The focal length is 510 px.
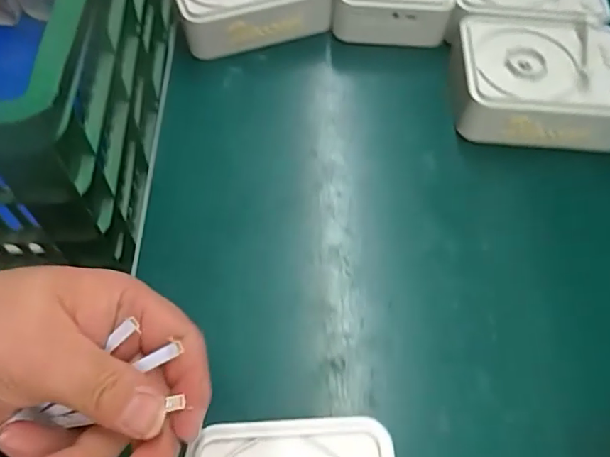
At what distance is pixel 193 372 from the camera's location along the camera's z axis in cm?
21.9

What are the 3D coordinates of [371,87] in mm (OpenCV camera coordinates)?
(54, -116, 411)

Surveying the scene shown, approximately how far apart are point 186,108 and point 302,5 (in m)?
0.13

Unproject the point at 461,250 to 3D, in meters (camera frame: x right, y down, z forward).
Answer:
(0.105, 0.014, 0.343)

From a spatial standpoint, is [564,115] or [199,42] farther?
[199,42]

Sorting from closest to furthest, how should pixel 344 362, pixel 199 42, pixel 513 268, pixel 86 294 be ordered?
pixel 86 294 → pixel 344 362 → pixel 513 268 → pixel 199 42

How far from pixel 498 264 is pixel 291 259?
5.49 inches

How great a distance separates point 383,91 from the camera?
1.337 ft

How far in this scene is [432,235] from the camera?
0.34 meters

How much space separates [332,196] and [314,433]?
6.44 inches

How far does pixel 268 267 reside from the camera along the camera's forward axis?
1.070ft

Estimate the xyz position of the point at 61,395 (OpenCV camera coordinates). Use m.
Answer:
(-0.093, 0.064, 0.202)

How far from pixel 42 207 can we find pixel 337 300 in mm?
226

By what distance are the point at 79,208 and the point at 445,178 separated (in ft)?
0.90

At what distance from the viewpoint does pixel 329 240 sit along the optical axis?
342 millimetres

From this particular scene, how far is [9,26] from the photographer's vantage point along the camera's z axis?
602 millimetres

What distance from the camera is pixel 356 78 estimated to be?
16.47 inches

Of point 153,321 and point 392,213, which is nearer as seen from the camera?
point 153,321

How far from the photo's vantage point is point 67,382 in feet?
0.66

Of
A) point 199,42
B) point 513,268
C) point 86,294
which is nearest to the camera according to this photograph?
point 86,294

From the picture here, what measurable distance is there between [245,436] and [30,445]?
3.53 inches

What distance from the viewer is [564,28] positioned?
387 millimetres

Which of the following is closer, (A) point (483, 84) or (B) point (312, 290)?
(B) point (312, 290)
